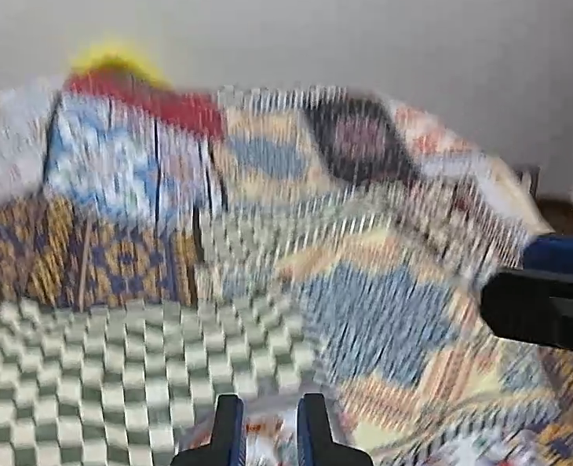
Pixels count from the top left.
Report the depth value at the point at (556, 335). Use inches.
About 3.9 in

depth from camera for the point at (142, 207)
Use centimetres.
About 49.2 cm

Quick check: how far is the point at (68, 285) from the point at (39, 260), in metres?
About 0.035 m

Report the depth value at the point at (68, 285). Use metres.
About 0.382 m

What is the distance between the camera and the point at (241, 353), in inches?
About 12.8 in

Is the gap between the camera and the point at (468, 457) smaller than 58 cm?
Yes

